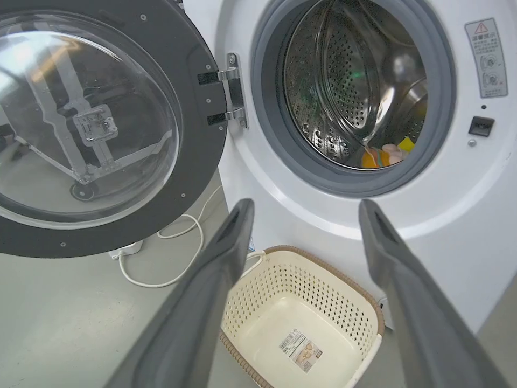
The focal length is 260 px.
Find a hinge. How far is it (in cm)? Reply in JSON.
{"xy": [229, 76], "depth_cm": 48.9}
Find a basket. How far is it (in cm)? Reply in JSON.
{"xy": [301, 334], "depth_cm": 59.5}
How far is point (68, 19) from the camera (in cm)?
31.9
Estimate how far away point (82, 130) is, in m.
0.342
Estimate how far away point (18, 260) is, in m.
0.837
